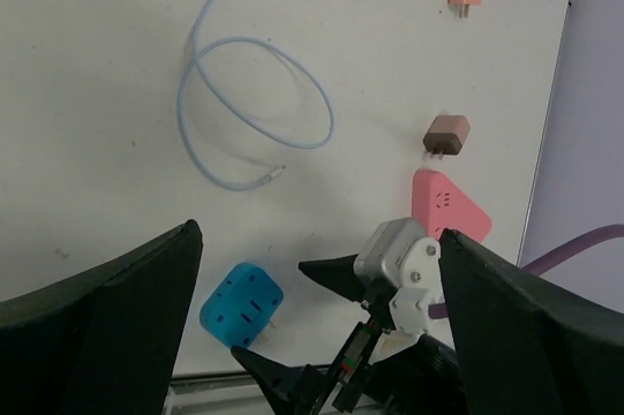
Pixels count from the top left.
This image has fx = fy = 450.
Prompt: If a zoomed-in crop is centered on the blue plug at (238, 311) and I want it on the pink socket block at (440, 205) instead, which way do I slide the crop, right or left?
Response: right

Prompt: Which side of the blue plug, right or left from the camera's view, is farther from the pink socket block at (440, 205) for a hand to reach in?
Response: left

